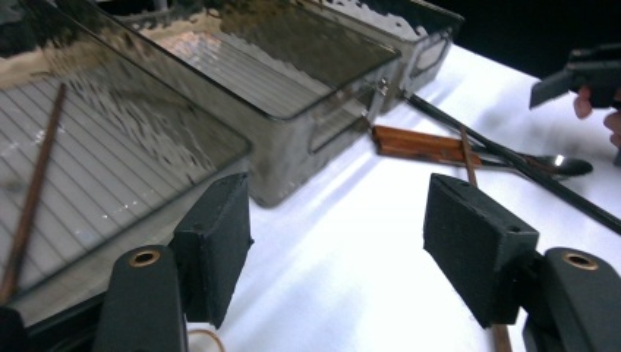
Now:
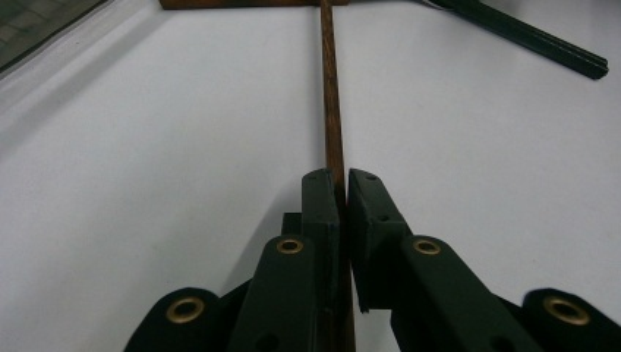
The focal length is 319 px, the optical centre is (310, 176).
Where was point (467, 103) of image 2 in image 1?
[554, 243]
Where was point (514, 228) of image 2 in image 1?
hidden
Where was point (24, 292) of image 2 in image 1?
[343, 287]
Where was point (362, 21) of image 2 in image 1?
[486, 181]
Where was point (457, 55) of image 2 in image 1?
[545, 212]
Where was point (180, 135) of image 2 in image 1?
[399, 227]
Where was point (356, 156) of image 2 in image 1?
hidden
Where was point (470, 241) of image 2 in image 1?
hidden
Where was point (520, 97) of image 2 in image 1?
[588, 247]
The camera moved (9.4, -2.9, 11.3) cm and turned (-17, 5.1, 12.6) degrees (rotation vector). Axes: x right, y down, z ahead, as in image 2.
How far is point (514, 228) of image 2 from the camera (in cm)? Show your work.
In image 1: hidden, so can't triangulate
Depth ≈ 12.1 cm
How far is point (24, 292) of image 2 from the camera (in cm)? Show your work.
In image 1: (343, 287)
Lens distortion: small
Corrected for the turn = (343, 287) rotated by (17, -5.1, -12.6) degrees = (325, 182)
Shift in x = 325 - 24 = 301 px
Pixels from centre = 325 - 310 = 15 px
Depth = (focal length × move right - pixels from centre × move ahead) / shift = (319 × 9.4 - 15 × 11.3) / 301 = (2998.6 - 169.5) / 301 = 2829.1 / 301 = 9.4 cm
